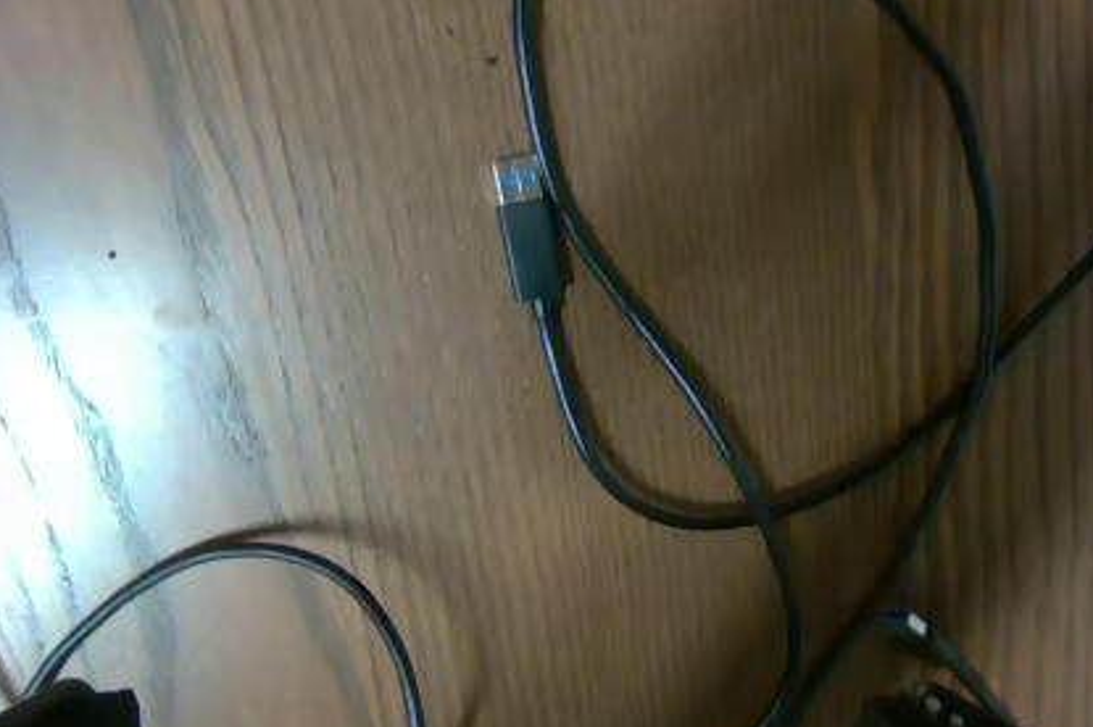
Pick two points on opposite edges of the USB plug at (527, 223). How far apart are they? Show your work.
True size ≈ 4.0 cm
Endpoints: (515, 156), (542, 298)
Apparent size = √((542 − 515)² + (298 − 156)²) = 145 px
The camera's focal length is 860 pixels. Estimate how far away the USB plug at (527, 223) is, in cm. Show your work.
Distance = focal length × true size / apparent size = 860 × 4.0 / 145 = 23.7 cm
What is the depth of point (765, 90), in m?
0.244
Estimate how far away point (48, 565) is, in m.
0.255
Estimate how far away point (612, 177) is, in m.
0.245
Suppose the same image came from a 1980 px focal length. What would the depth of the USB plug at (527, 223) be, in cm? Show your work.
Distance = focal length × true size / apparent size = 1980 × 4.0 / 145 = 54.6 cm
